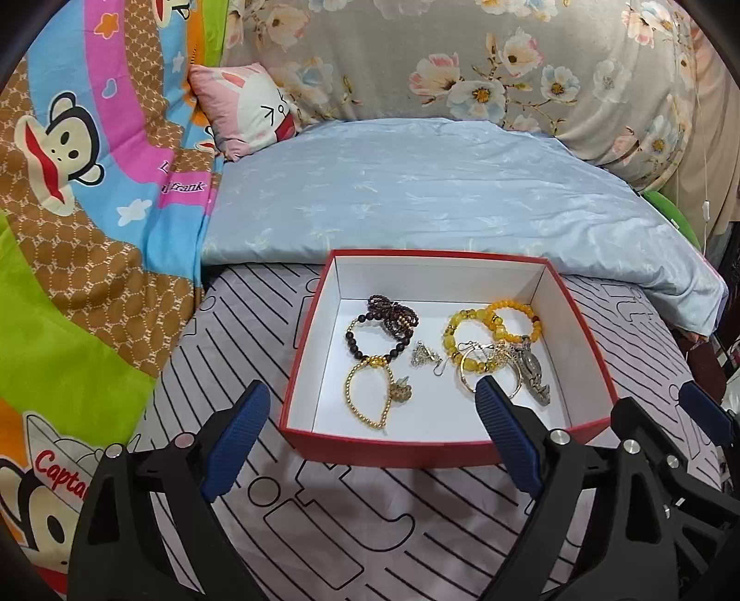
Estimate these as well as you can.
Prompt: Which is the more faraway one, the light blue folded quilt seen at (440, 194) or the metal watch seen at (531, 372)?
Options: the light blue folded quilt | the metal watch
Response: the light blue folded quilt

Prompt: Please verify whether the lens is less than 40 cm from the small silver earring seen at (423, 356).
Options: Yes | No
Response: Yes

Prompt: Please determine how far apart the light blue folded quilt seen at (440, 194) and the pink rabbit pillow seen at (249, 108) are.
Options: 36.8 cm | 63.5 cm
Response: 63.5 cm

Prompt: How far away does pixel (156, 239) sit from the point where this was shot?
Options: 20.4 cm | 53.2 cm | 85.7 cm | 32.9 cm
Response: 32.9 cm

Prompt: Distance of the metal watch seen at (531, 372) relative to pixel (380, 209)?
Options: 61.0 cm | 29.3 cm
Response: 29.3 cm

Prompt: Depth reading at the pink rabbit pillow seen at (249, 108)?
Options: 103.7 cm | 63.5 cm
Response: 63.5 cm

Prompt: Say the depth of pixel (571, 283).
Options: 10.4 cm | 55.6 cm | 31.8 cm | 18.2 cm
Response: 31.8 cm

